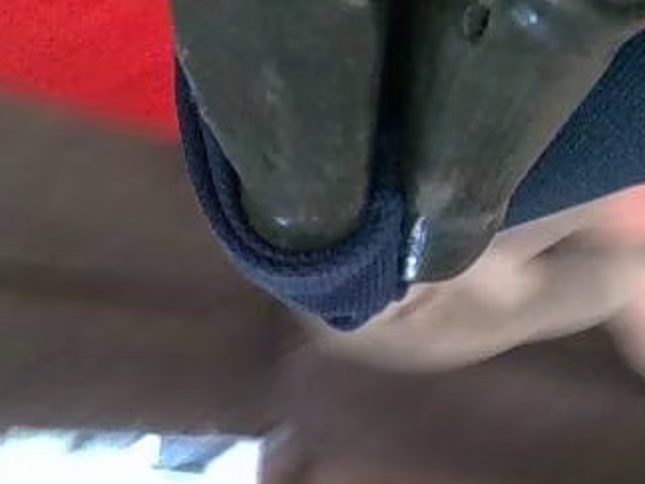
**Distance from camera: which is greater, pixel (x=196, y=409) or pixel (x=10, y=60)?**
I'd go with pixel (x=196, y=409).

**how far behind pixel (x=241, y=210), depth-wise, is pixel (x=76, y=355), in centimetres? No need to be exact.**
By about 89 cm.

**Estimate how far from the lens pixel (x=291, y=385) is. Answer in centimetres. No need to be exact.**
102 cm or so.

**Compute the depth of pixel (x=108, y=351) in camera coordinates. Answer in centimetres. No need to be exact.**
98 cm from the camera.

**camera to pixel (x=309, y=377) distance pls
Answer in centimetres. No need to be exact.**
Pixel (x=309, y=377) sits about 102 cm away.

